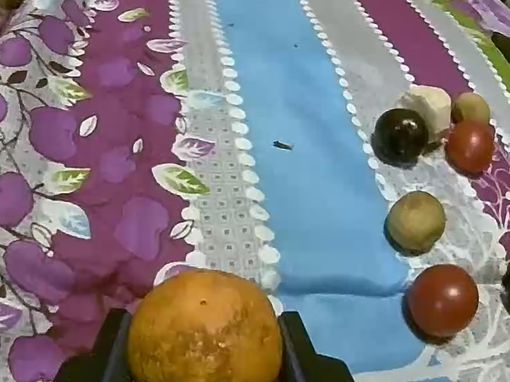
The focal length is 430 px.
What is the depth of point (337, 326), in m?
0.134
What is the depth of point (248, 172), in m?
0.161
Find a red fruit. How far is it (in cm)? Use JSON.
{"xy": [469, 145], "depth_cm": 18.4}
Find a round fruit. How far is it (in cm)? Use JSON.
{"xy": [204, 347], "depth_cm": 9.6}
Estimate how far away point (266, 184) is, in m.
0.159
